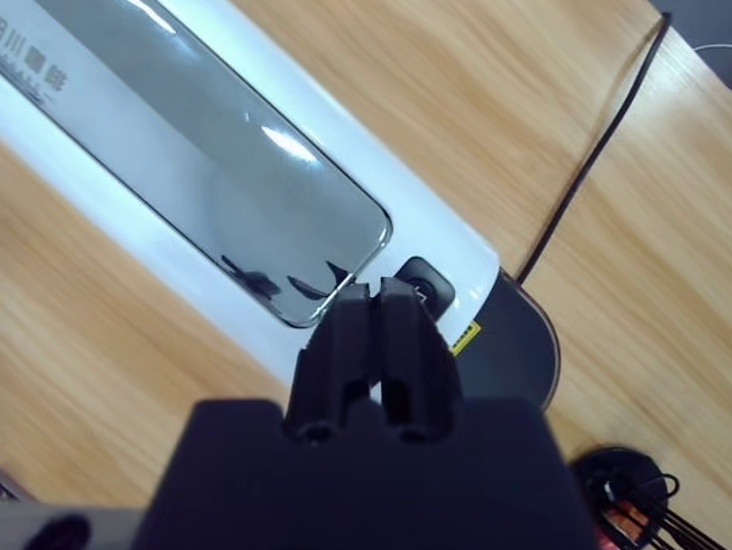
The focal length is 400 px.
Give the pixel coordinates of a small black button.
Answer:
[424,287]

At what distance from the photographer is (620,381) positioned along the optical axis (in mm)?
362

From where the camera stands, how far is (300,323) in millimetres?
132

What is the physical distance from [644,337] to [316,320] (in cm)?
35.9

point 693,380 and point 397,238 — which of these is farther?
point 693,380

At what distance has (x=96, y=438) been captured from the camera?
1.096ft

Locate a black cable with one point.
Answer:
(597,152)

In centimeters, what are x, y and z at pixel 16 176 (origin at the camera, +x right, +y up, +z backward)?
(-29.0, 8.2, -33.4)

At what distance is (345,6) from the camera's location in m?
0.352

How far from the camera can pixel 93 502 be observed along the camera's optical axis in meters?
0.334

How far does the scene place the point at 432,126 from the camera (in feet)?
1.165

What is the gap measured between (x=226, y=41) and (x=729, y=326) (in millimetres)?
466

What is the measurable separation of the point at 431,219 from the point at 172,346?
287 mm

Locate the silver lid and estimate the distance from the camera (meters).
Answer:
(178,138), 0.129 meters

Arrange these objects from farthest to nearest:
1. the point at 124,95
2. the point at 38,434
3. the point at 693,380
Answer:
the point at 693,380
the point at 38,434
the point at 124,95

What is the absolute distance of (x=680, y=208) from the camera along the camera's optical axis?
1.196 feet

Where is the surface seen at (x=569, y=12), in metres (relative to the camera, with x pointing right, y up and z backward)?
(0.176, 0.227, -0.363)

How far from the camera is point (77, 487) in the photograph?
0.332 m

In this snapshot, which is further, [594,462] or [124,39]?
[594,462]

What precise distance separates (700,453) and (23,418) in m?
0.616
